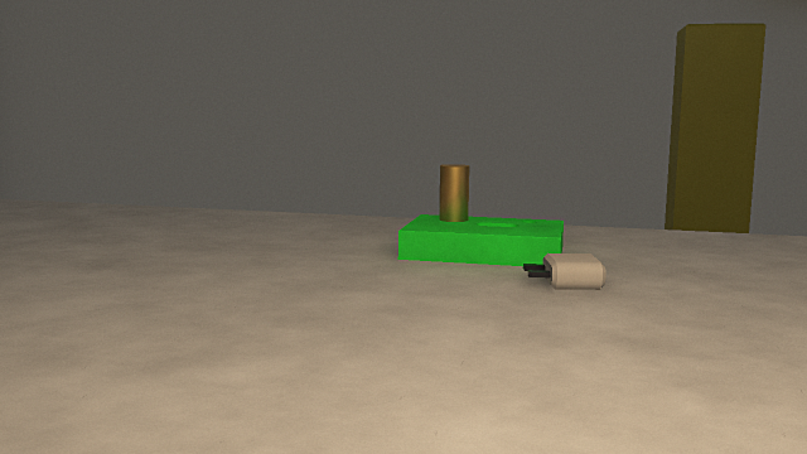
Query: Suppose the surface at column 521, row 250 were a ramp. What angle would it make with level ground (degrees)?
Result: 90
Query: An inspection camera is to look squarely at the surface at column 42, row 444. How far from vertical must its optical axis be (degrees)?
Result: 0
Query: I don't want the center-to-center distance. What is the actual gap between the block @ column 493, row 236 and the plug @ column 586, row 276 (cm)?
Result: 3.2
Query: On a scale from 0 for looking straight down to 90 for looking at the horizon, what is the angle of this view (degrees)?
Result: 81
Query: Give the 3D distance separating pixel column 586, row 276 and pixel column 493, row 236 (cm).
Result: 10.5
